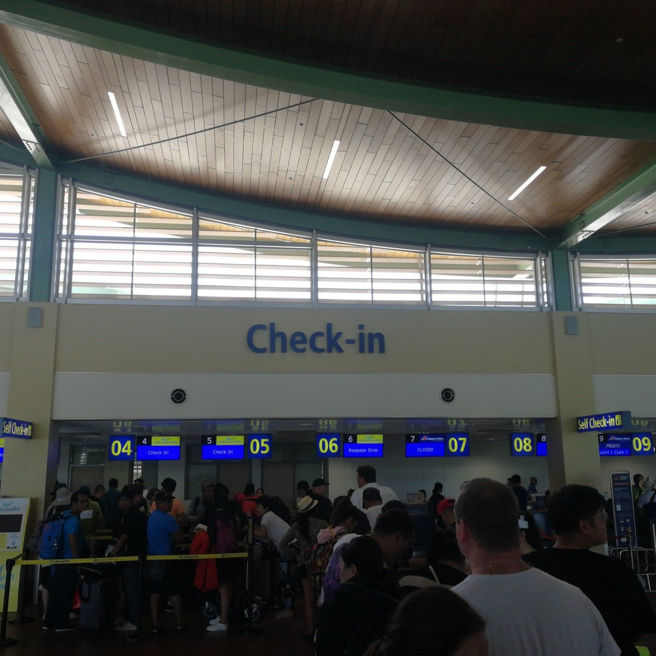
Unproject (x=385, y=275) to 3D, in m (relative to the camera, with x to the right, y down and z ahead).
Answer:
(1.12, -1.03, 13.03)

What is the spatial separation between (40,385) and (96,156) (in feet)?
13.3

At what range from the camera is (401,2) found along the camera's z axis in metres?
6.84

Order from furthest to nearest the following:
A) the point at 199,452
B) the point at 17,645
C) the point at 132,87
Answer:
the point at 199,452
the point at 132,87
the point at 17,645

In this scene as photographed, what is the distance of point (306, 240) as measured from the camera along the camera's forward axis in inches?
508

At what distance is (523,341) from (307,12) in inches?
307

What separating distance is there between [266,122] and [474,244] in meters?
5.51

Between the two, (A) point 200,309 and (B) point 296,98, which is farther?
(A) point 200,309

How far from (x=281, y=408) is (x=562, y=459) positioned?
5325 millimetres

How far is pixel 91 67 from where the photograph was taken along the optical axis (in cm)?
884

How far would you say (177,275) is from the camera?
1230 cm

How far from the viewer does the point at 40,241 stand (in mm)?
11805

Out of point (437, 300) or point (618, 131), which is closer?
point (618, 131)

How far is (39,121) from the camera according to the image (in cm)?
1059

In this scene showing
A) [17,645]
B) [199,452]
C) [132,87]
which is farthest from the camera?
[199,452]

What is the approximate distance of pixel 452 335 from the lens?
12.6m

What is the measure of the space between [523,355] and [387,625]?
38.6 feet

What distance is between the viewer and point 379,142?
9984 mm

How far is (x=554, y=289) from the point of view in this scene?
43.5ft

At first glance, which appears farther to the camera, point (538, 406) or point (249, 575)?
point (538, 406)

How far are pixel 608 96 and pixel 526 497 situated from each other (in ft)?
27.8

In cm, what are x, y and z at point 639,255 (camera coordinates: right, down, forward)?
(642, -149, 1368)

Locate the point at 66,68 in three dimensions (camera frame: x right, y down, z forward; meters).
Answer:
(-3.54, -3.51, 8.97)
